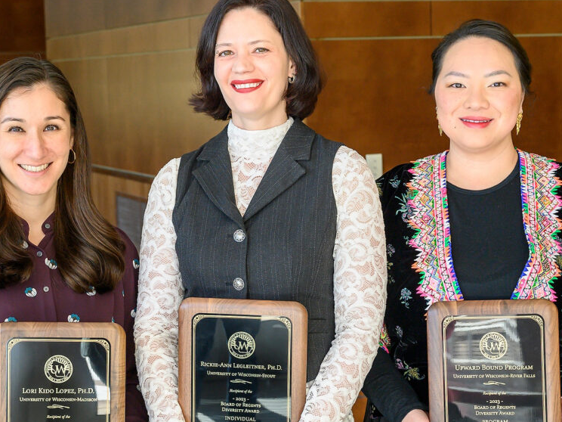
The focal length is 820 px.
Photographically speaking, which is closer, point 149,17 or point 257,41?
point 257,41

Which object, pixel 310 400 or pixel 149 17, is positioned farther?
pixel 149 17

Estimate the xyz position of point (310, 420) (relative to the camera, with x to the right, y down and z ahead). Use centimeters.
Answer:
(6, 43, 168)

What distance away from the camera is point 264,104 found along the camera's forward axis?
188cm

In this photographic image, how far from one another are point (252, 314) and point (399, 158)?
2473mm

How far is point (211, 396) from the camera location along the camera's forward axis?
1706mm

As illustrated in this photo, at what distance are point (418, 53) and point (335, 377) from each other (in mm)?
2539

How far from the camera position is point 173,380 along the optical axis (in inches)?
69.9

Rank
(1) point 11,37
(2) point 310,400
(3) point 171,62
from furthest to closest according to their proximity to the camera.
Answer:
1. (1) point 11,37
2. (3) point 171,62
3. (2) point 310,400

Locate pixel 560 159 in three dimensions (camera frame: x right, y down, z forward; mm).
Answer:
(1423, -263, 4200)

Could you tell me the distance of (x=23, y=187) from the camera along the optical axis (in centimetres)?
182

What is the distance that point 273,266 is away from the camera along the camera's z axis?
5.92ft

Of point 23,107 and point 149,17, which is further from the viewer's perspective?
point 149,17

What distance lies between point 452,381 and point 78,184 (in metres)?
0.98

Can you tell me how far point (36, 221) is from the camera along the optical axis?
1905 mm

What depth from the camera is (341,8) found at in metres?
3.81

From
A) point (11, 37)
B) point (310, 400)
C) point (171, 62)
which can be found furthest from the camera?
point (11, 37)

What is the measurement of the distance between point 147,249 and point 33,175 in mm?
304

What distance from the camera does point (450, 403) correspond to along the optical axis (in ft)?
5.66

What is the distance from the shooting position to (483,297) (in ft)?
6.25

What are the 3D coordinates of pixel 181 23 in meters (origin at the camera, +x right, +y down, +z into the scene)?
(-0.59, -1.11, 4.89)

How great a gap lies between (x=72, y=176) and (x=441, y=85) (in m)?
0.92

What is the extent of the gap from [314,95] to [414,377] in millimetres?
722
